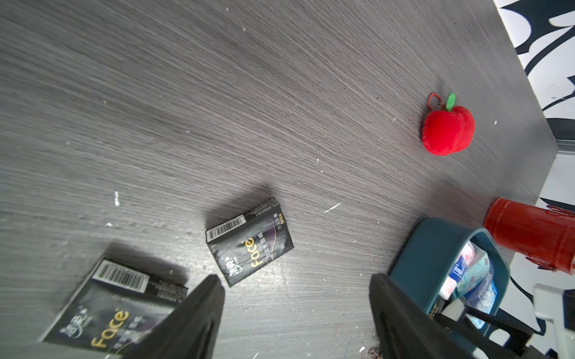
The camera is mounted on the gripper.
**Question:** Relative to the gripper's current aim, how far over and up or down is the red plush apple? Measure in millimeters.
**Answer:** 187 mm right; 22 mm up

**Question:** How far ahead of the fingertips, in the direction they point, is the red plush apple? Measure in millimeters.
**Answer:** 174 mm

